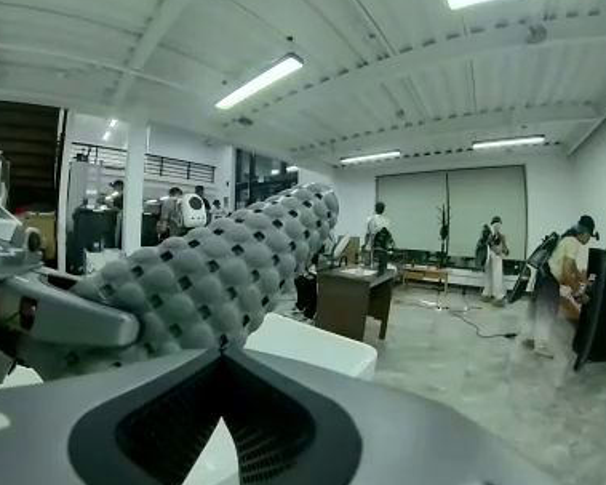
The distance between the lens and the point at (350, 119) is 372.7 cm.
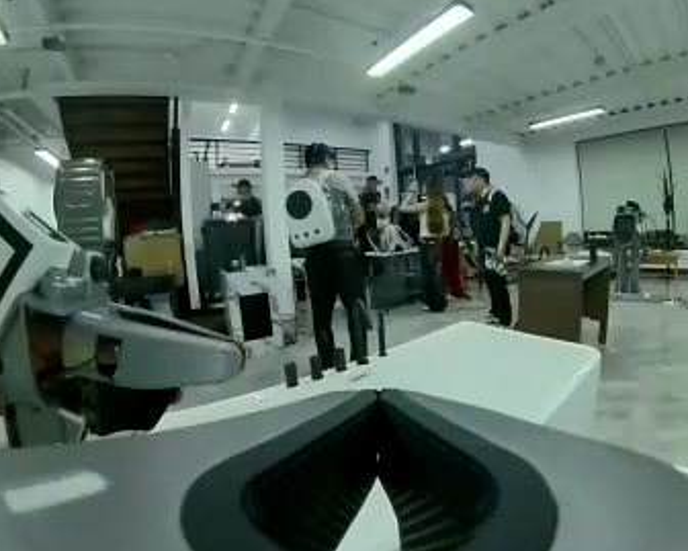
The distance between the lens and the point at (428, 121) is 406.4 cm.
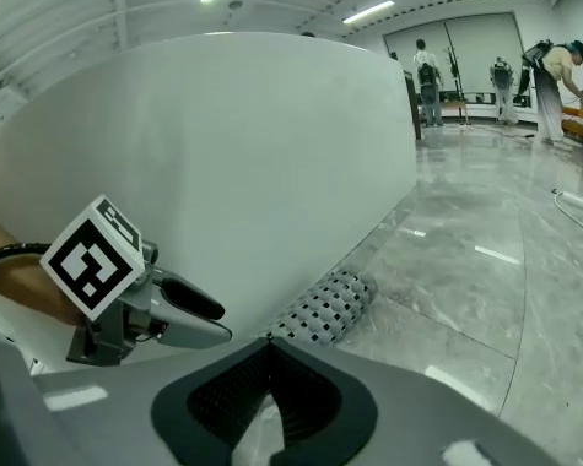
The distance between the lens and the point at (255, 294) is 36.7 cm.
